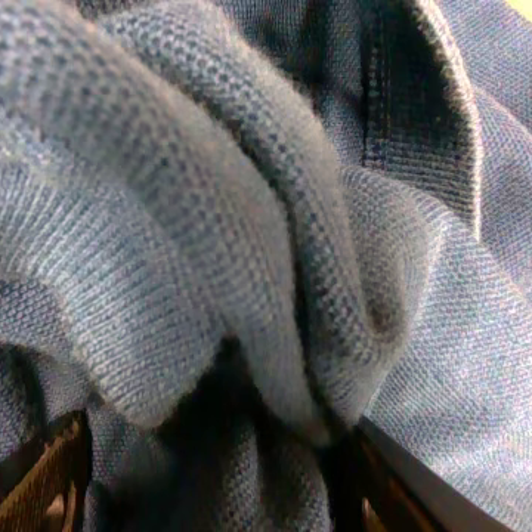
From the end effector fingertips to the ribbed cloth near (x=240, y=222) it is 5 cm.
